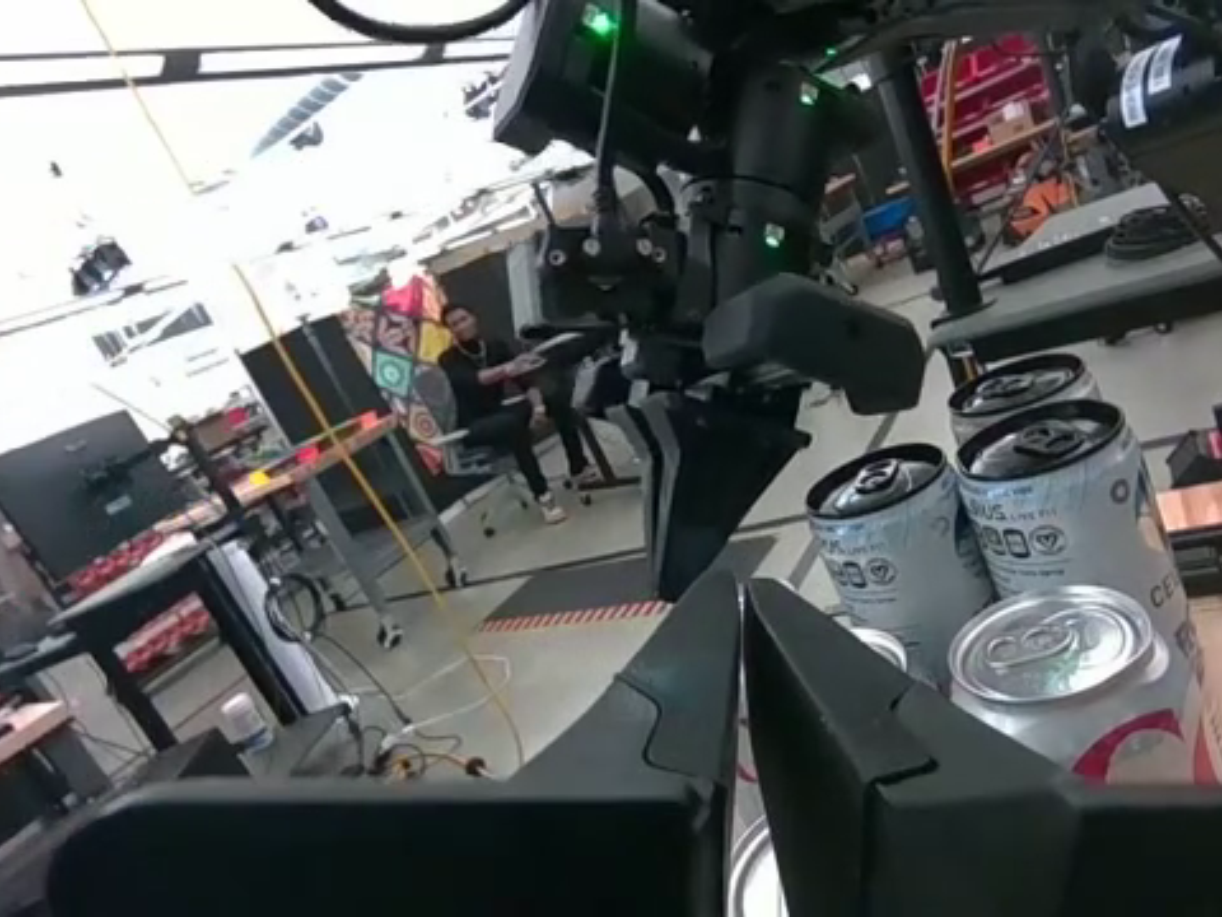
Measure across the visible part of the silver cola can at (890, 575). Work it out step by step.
Physical size: about 5.0 cm
Edge pixels: (838, 594), (975, 546)
Size in the image = sqrt((975 - 838)^2 + (594 - 546)^2) = 145 px
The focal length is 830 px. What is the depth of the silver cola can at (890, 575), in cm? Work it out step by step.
Depth = focal length * physical size / size in the image = 830 * 5.0 / 145 = 28.6 cm
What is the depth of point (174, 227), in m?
4.36
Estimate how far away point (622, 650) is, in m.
2.87
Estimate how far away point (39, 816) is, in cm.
221.2
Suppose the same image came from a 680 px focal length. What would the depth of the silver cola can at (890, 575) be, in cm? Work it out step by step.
Depth = focal length * physical size / size in the image = 680 * 5.0 / 145 = 23.4 cm
